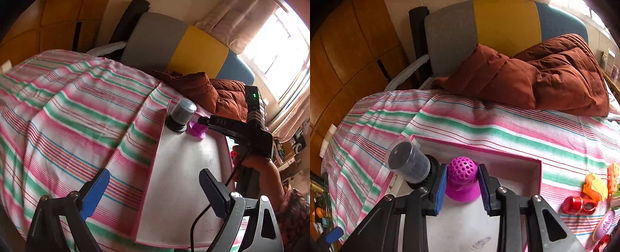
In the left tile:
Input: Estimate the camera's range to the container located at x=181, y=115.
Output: 244 mm.
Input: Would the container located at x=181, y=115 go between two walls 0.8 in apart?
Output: No.
